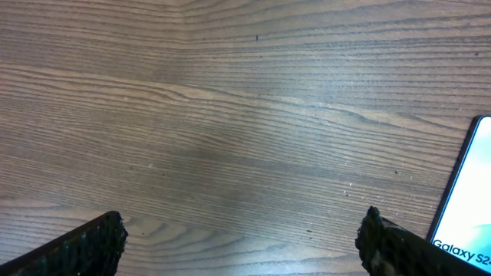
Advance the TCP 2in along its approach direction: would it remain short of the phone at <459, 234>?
yes
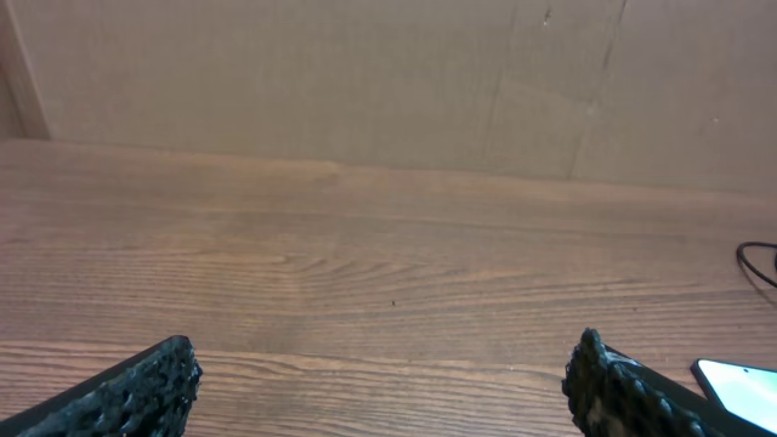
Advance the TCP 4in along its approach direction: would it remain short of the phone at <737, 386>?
yes
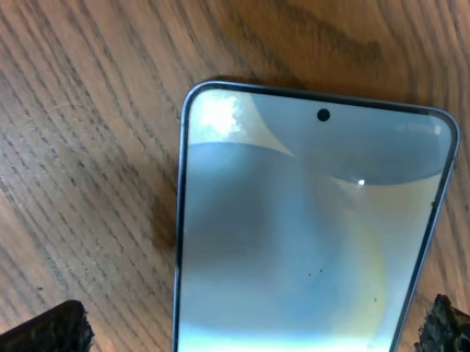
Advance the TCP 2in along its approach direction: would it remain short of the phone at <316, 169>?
no
